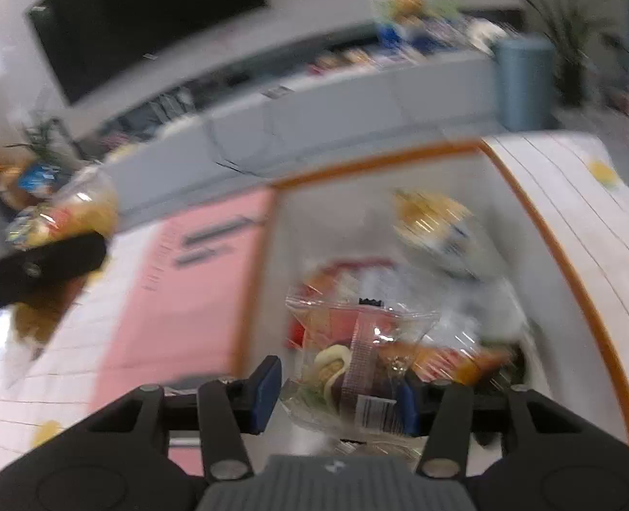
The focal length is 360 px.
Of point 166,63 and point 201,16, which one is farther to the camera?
point 166,63

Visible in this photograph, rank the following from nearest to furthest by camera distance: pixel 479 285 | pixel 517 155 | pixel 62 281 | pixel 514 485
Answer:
pixel 514 485
pixel 62 281
pixel 479 285
pixel 517 155

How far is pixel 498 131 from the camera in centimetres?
131.7

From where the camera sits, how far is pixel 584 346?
16.3cm

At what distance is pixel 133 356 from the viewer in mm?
403

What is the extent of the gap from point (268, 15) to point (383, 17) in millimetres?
515

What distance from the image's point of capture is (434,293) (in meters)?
0.295

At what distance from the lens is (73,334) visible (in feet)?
1.577

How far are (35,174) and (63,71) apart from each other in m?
0.682

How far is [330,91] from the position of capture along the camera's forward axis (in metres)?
1.387

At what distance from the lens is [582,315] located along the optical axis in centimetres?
16.5

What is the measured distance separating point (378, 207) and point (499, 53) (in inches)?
48.17

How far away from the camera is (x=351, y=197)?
355 millimetres

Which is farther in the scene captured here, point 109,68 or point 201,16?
point 109,68

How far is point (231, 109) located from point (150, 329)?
128.6 centimetres

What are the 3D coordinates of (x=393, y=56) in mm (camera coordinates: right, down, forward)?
(335, -889, 1404)

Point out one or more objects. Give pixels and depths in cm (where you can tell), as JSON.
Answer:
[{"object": "pink sheet", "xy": [188, 302], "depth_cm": 44.3}, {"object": "small clear wrapped snack", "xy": [361, 355]}, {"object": "orange-rimmed white tray", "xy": [578, 283], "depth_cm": 17.2}]

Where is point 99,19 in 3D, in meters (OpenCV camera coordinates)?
(-1.039, -1.143, 1.214)
